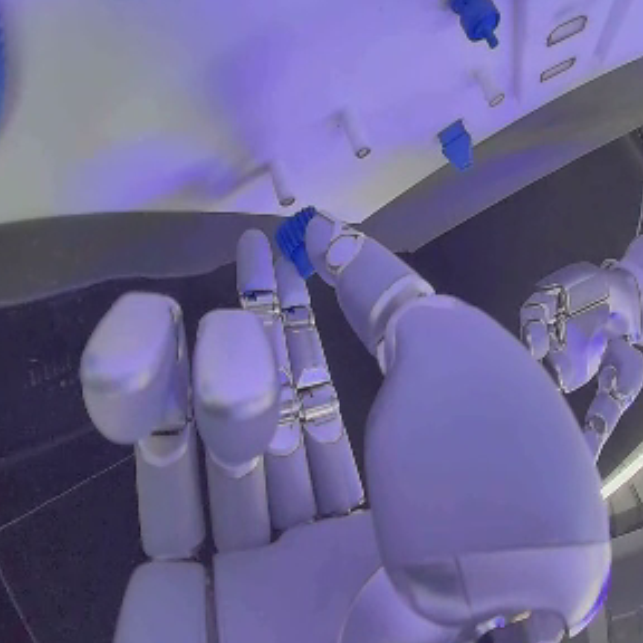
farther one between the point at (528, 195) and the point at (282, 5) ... point at (528, 195)
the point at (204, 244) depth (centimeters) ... 19.4
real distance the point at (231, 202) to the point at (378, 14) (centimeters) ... 10.8
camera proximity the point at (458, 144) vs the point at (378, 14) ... point at (378, 14)
